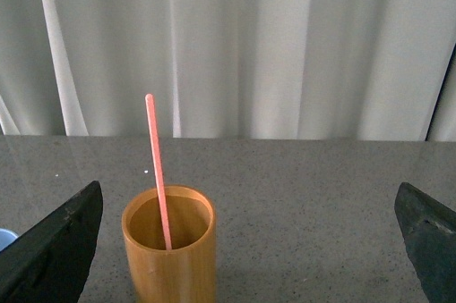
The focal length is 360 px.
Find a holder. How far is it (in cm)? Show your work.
Position in the image: (168, 259)
Edges: (126, 253), (214, 253)
Size in pixels = 214 - 126 = 88 px
Real size ~ 7.4 cm
Distance from the camera = focal length * real size / size in pixels = 360 * 7.4 / 88 = 30.3 cm
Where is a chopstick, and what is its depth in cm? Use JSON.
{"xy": [158, 165], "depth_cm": 32.9}
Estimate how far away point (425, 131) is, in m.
0.627
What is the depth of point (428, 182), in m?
0.534
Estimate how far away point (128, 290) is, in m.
0.389
